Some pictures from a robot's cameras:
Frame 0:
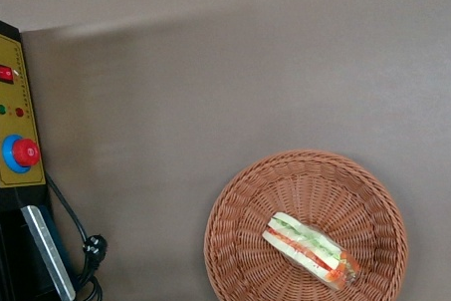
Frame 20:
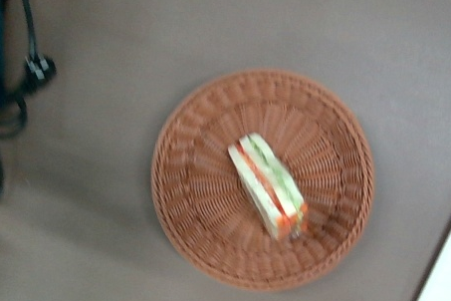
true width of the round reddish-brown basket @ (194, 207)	29.2 centimeters.
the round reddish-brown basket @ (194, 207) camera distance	55.7 centimeters.
